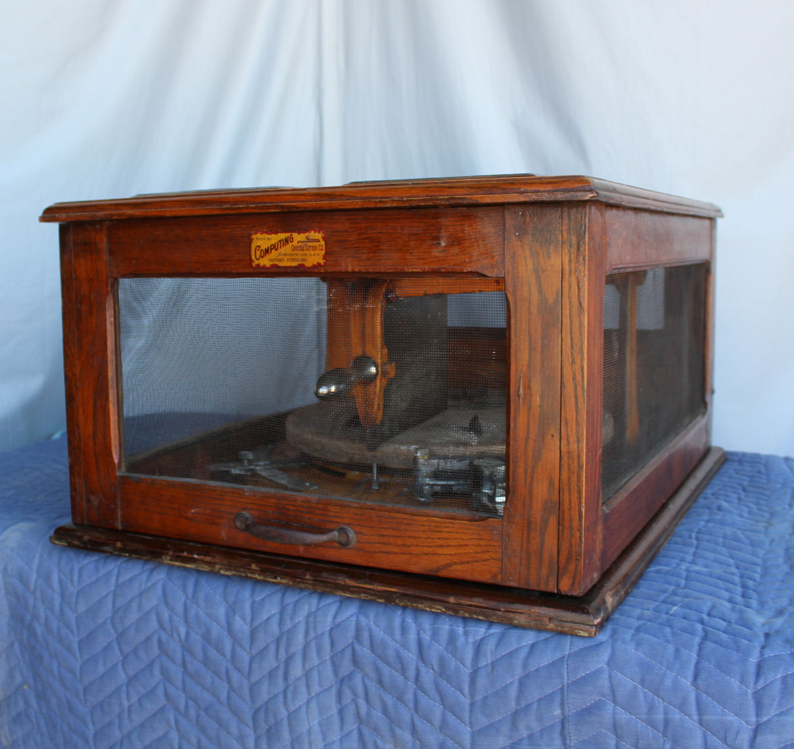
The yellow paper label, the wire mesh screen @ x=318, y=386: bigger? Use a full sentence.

Of the yellow paper label and the wire mesh screen @ x=318, y=386, the one you would call bigger is the wire mesh screen.

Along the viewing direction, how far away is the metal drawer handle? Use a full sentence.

The metal drawer handle is at a depth of 1.26 m.

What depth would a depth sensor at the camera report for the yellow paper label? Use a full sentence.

In camera coordinates, the yellow paper label has a depth of 1.24 m.

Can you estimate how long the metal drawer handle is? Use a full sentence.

The real-world length of the metal drawer handle comes to approximately 0.12 m.

